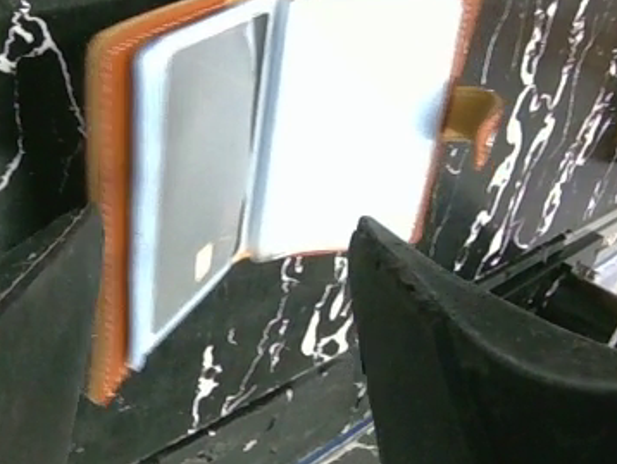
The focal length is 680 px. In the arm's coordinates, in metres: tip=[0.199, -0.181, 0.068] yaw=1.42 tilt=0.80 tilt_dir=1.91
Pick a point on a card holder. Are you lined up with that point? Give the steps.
Card holder: at (264, 114)
Where the gripper would land if lowered vertically: (152, 175)
Gap right in the image ≈ 0.058 m
Gap up in the image ≈ -0.011 m (measured parallel to the ground, though from here the point appears above the landing spot)
Image right, in the arm's axes = (cos(yaw), sin(yaw)) = (cos(1.42), sin(1.42)) = (0.150, 0.989)
Image up, in the arm's axes = (-sin(yaw), cos(yaw)) = (-0.989, 0.150)
Move = gap right × image right + gap up × image up = 0.058 × (0.150, 0.989) + (-0.011) × (-0.989, 0.150) = (0.020, 0.056) m
Target = tip + move = (0.199, -0.181) + (0.020, 0.056) = (0.219, -0.125) m
Distance to move = √(0.020² + 0.056²) = 0.059 m
Lined up (within 0.02 m)? 0.059 ≥ 0.02, so no
